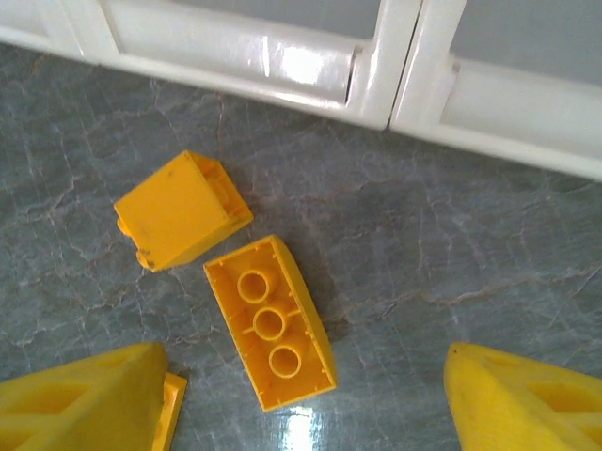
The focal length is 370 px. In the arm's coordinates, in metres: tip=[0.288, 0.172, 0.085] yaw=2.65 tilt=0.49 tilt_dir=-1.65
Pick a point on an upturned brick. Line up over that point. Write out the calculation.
Upturned brick: pixel (270, 324)
Going straight down, the gripper lands at: (339, 301)
Gap right in the picture ≈ -0.026 m
Gap up in the picture ≈ -0.007 m
Picture right, in the arm's axes = (cos(yaw), sin(yaw)) = (cos(2.65), sin(2.65)) = (-0.882, 0.472)
Picture up, in the arm's axes = (-sin(yaw), cos(yaw)) = (-0.472, -0.882)
Move = gap right × picture right + gap up × picture up = -0.026 × (-0.882, 0.472) + (-0.007) × (-0.472, -0.882) = (0.026, -0.006) m
Target = tip + move = (0.288, 0.172) + (0.026, -0.006) = (0.314, 0.166) m
Length of the move = √(0.026² + (-0.006)²) = 0.027 m
Already lined up (within 0.02 m)? 0.027 ≥ 0.02, so no
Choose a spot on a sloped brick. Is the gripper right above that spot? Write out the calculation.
Sloped brick: pixel (181, 209)
Going straight down, the gripper lands at: (339, 301)
Gap right in the picture ≈ -0.056 m
Gap up in the picture ≈ 0.039 m
Picture right, in the arm's axes = (cos(yaw), sin(yaw)) = (cos(2.65), sin(2.65)) = (-0.882, 0.472)
Picture up, in the arm's axes = (-sin(yaw), cos(yaw)) = (-0.472, -0.882)
Move = gap right × picture right + gap up × picture up = -0.056 × (-0.882, 0.472) + 0.039 × (-0.472, -0.882) = (0.031, -0.061) m
Target = tip + move = (0.288, 0.172) + (0.031, -0.061) = (0.319, 0.111) m
Length of the move = √(0.031² + (-0.061)²) = 0.068 m
Lined up (within 0.02 m)? 0.068 ≥ 0.02, so no
